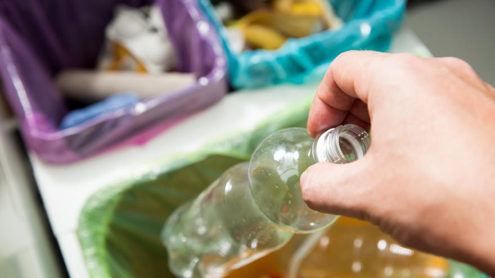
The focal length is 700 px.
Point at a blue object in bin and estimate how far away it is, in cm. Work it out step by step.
Location: (99, 109)
Endpoints: (60, 123), (136, 95)
Apparent size = sqrt((136 - 60)**2 + (123 - 95)**2) = 81 px
Real size ~ 9.2 cm
Depth = focal length * real size / apparent size = 700 * 9.2 / 81 = 79.5 cm
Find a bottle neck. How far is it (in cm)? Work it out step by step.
Location: (340, 145)
Endpoints: (309, 152), (369, 138)
Apparent size = sqrt((369 - 309)**2 + (152 - 138)**2) = 62 px
Real size ~ 4.2 cm
Depth = focal length * real size / apparent size = 700 * 4.2 / 62 = 47.4 cm
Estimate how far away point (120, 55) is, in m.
0.894
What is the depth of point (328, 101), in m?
0.506
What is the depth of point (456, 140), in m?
0.414
